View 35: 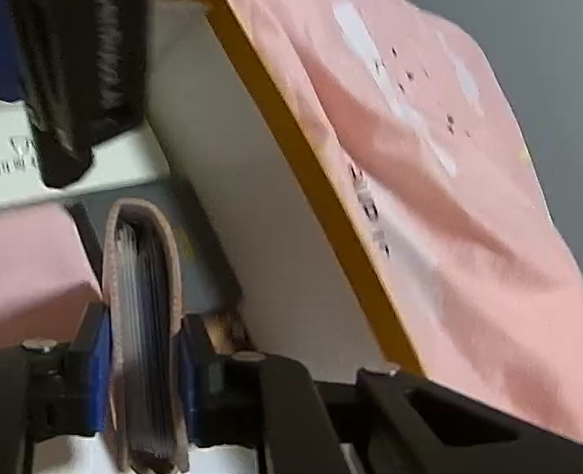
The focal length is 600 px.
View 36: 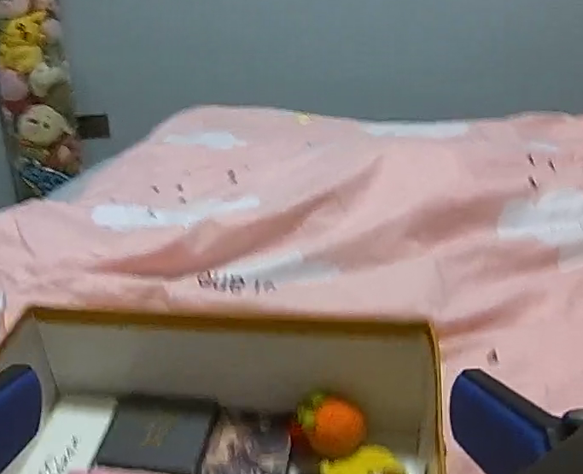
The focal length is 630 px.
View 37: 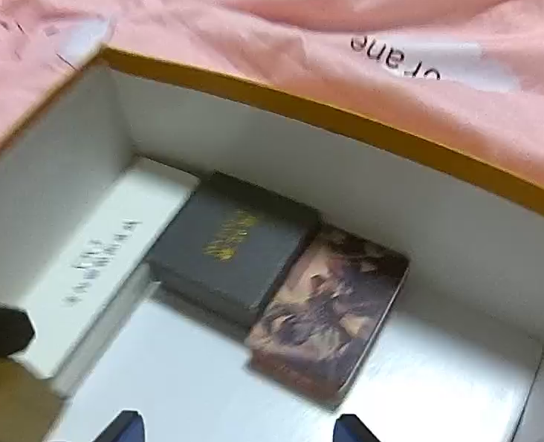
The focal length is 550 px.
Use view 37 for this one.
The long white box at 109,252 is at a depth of 312 millimetres.
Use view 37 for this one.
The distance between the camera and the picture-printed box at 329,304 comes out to 288 millimetres.
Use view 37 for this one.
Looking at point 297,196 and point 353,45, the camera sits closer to point 297,196.
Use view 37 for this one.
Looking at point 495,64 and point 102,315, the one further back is point 495,64.
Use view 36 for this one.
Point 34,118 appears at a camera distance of 1991 millimetres.
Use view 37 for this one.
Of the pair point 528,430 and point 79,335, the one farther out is point 79,335.
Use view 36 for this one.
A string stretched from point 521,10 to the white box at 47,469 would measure 1846 millimetres.
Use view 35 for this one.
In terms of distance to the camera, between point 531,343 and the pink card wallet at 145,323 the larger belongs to point 531,343.
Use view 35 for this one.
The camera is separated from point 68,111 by 114 millimetres.
